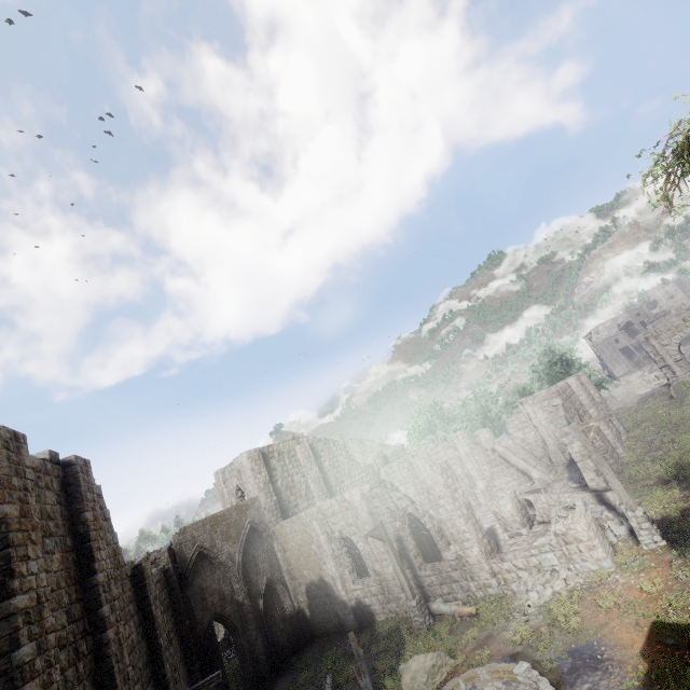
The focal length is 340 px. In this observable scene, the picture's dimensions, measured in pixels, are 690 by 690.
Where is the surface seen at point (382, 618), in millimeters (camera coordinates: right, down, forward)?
(2112, 15522, 19594)

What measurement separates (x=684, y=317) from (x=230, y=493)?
1858 inches

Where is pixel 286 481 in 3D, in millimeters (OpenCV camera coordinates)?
(-4904, 11384, 28797)

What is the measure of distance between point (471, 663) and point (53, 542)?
45.2 feet

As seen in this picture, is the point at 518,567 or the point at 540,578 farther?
the point at 518,567

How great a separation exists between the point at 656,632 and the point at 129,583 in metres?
18.2

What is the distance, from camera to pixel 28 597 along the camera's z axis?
25.4 ft

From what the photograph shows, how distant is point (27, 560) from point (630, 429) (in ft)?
123

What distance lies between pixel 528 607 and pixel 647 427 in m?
22.1

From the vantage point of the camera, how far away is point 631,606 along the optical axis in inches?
410

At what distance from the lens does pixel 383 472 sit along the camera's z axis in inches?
1430

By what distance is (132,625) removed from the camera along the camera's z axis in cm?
1337

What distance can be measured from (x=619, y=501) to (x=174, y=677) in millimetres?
21446

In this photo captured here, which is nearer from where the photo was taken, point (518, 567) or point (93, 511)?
point (93, 511)

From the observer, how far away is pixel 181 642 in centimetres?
1822

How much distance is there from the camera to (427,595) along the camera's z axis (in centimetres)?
1767

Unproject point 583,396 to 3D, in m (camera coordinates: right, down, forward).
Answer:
(17.06, 3.66, 24.64)

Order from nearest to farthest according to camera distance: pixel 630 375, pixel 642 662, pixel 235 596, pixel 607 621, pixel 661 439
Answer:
1. pixel 642 662
2. pixel 607 621
3. pixel 235 596
4. pixel 661 439
5. pixel 630 375

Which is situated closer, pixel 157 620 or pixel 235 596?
pixel 157 620

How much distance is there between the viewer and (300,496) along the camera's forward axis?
28906 millimetres

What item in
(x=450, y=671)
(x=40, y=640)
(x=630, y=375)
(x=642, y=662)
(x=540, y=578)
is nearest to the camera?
(x=40, y=640)

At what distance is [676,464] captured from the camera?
17.2 m

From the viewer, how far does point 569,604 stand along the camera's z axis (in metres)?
11.6
